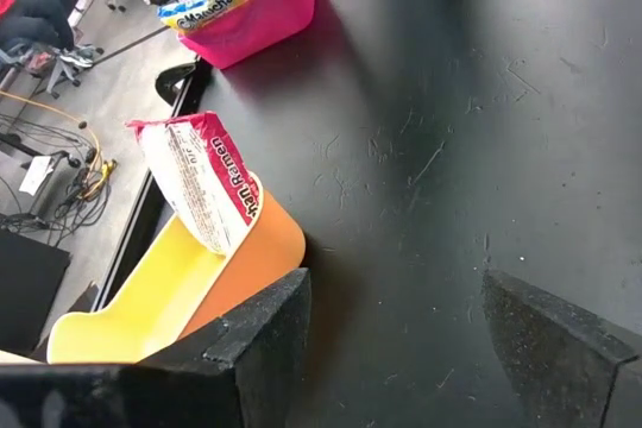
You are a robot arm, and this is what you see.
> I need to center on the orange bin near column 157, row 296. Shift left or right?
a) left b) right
a
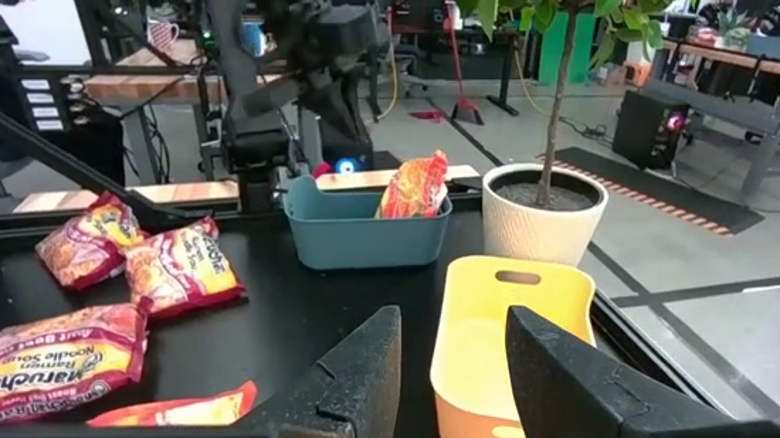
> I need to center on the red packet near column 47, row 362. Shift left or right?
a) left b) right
a
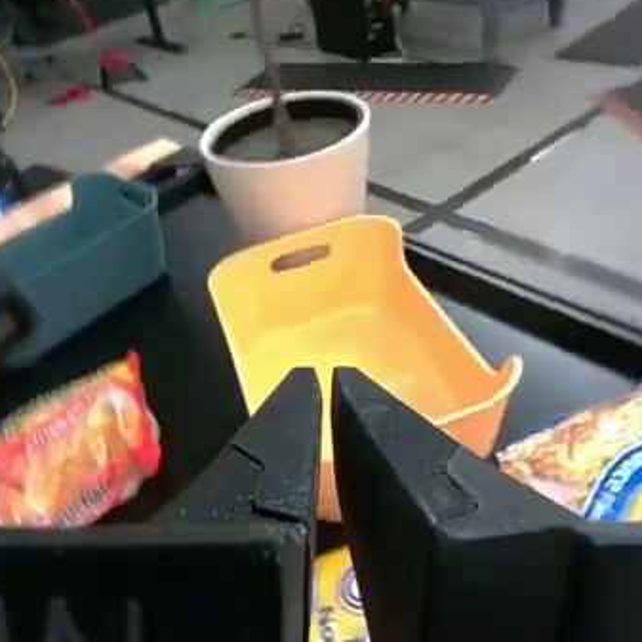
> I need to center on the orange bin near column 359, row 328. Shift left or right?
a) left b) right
b
